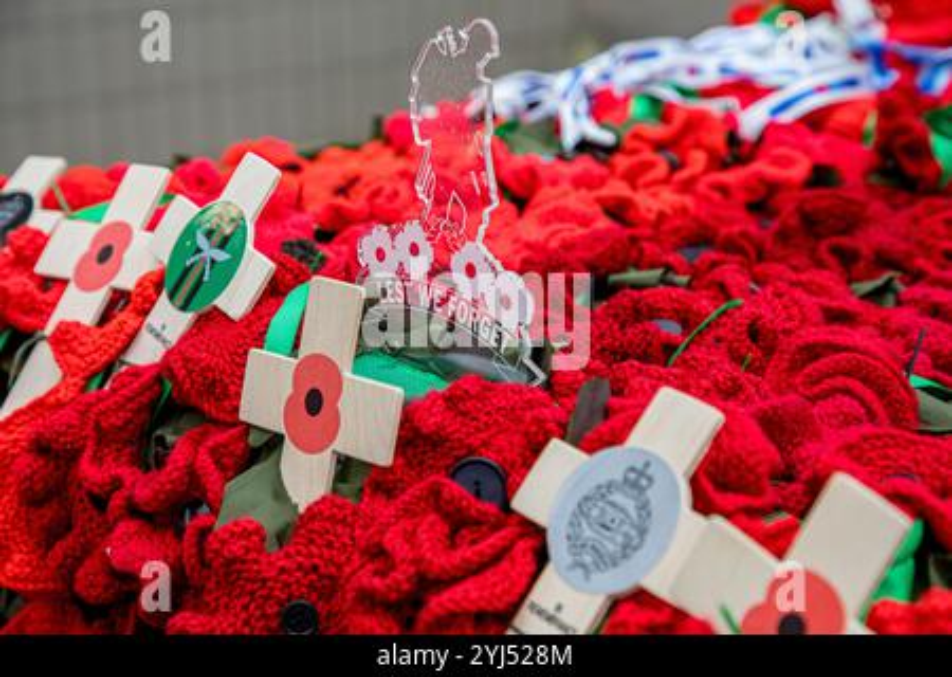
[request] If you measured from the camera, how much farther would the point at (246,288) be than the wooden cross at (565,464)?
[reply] 10.9 cm
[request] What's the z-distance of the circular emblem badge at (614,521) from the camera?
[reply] 51.5 cm
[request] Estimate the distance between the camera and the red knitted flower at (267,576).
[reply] 56.2 cm
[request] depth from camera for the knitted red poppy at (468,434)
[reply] 56.3 cm
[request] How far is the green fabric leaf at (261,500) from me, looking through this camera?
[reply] 59.5 cm
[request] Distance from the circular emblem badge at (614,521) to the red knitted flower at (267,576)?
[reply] 10.0 cm
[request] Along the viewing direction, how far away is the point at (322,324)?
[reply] 59.4 cm
